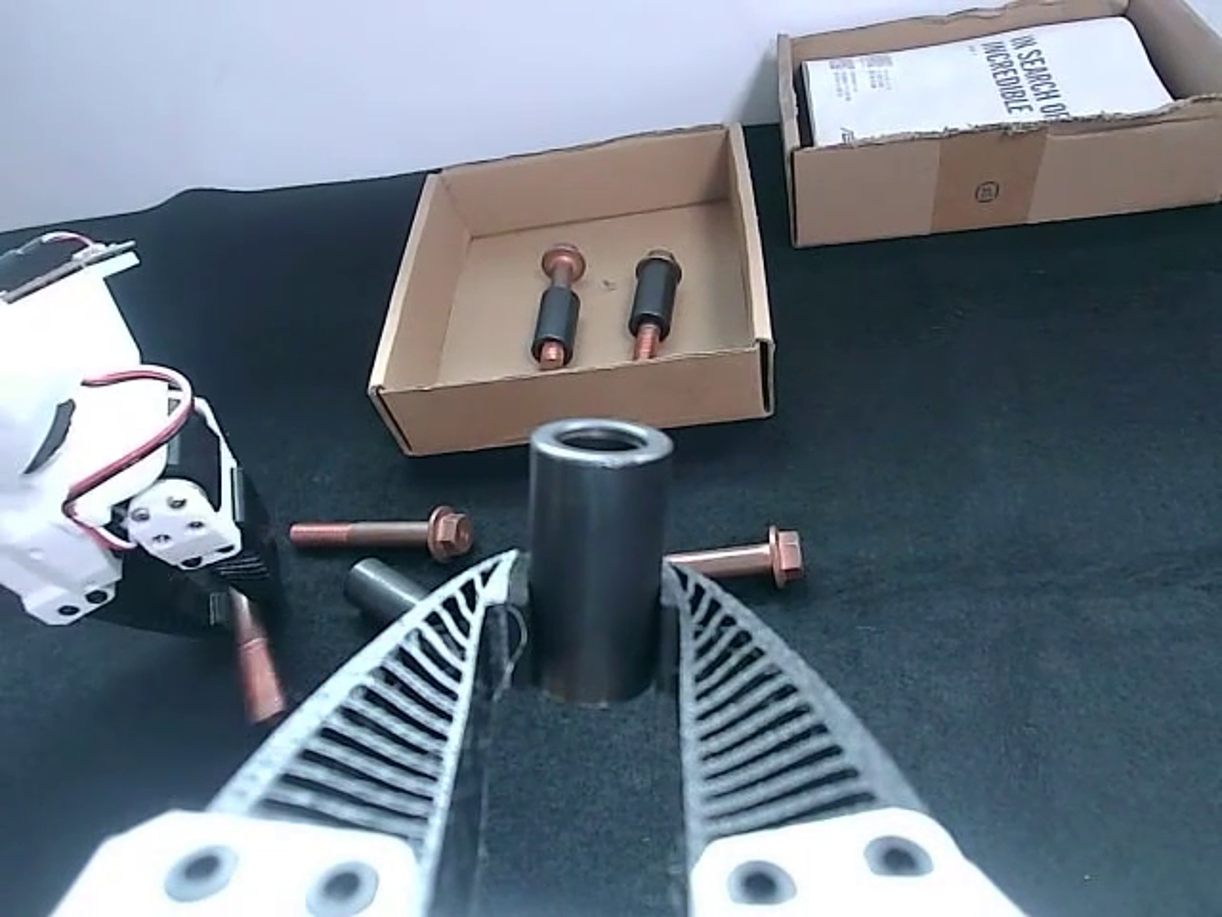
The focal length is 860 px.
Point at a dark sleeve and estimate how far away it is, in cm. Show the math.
Position in the image: (602, 562)
Edges: (531, 561), (661, 561)
Span in the image = 661 - 531 = 130 px
True span ≈ 1.9 cm
Depth = focal length × true span / span in the image = 860 × 1.9 / 130 = 12.6 cm
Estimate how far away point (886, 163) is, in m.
0.367
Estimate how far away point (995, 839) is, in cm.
23.1
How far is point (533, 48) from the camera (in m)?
0.456
